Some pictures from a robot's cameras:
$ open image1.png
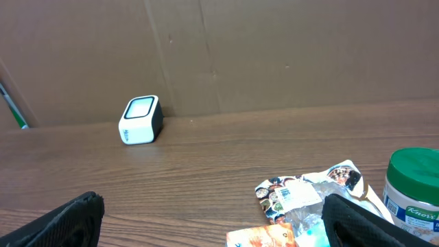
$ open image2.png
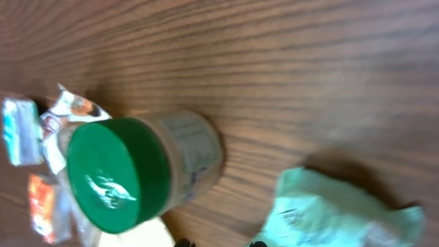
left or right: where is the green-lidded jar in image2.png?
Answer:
left
